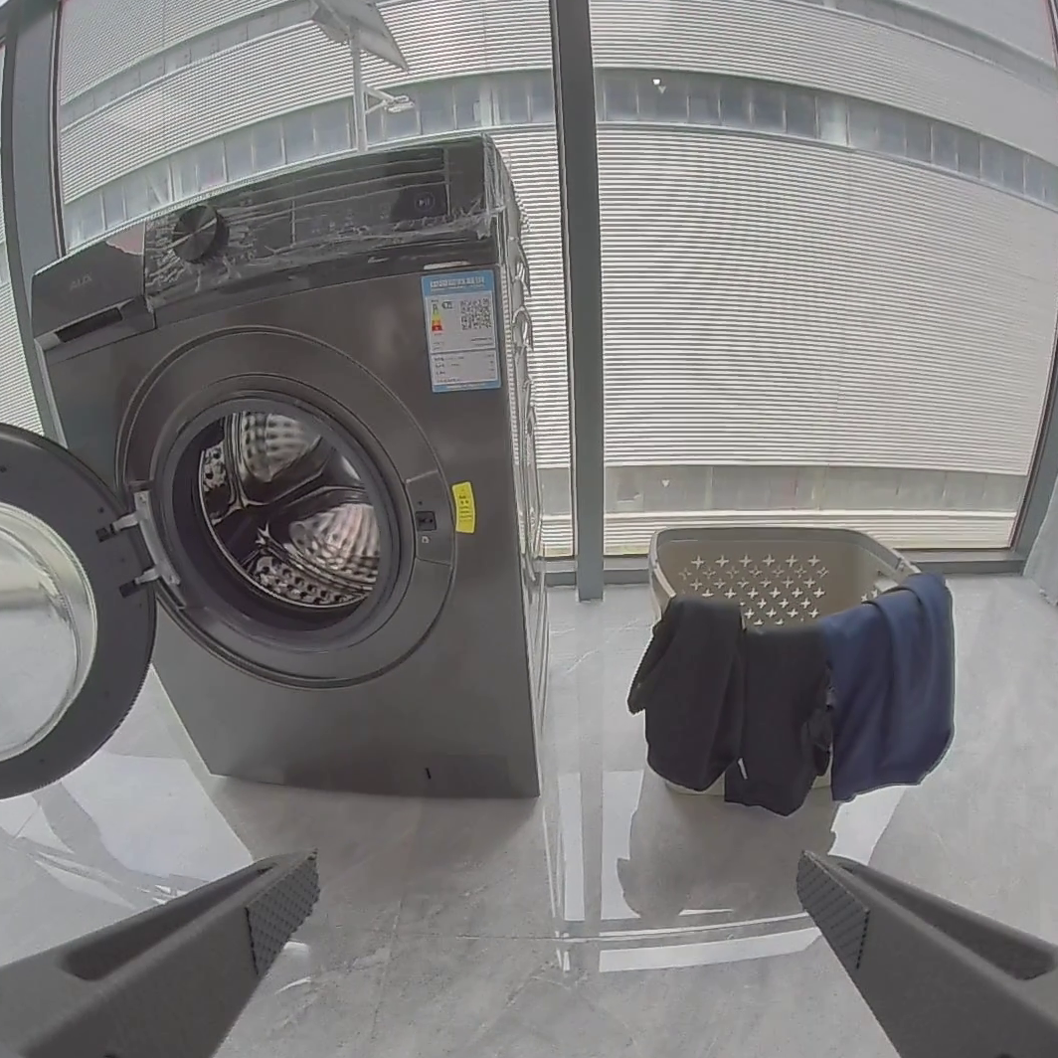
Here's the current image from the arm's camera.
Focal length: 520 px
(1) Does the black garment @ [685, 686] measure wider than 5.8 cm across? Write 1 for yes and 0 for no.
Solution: 1
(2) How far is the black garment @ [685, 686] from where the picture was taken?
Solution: 59.0 cm or so.
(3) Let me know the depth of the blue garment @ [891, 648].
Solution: The camera is 55.4 cm from the blue garment @ [891, 648].
